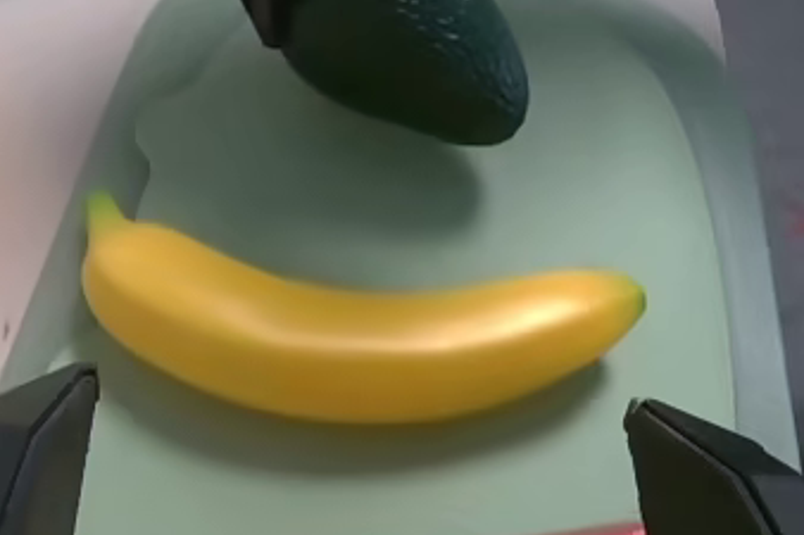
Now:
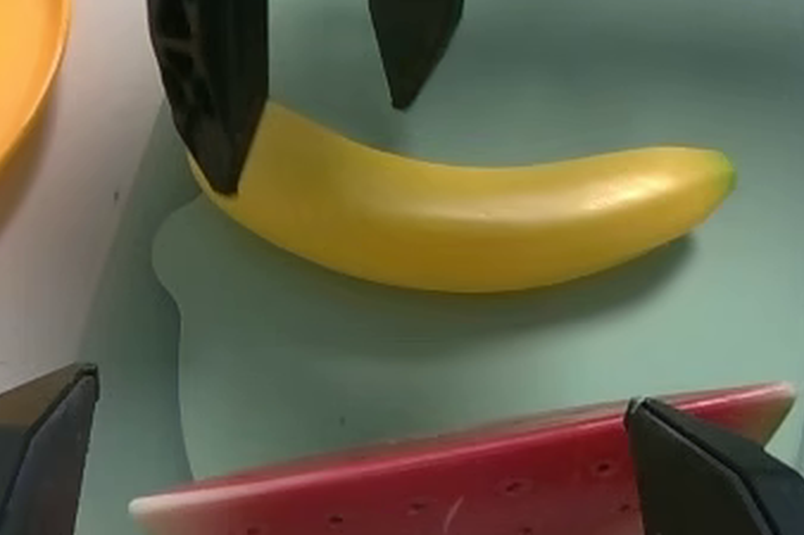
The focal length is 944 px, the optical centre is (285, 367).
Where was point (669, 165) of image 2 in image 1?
[581, 287]
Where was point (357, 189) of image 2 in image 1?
[262, 316]
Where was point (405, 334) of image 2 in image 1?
[317, 469]
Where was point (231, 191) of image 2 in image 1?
moved
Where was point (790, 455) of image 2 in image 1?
out of view
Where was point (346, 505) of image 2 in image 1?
out of view
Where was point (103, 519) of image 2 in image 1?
out of view
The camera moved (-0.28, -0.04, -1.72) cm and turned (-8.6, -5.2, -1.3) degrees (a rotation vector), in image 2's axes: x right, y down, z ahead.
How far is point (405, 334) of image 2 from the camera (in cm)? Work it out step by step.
In image 1: (317, 469)
Lens distortion: small
Without the rotation = (317, 469) rotated by (8.6, 5.2, 1.3) degrees = (402, 329)
Shift in y = 329 - 334 = -5 px, too small to triangulate
Estimated depth ≈ 25.1 cm
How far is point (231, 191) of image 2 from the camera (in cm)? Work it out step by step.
In image 1: it moved, so can't triangulate
Estimated depth ≈ 23.2 cm
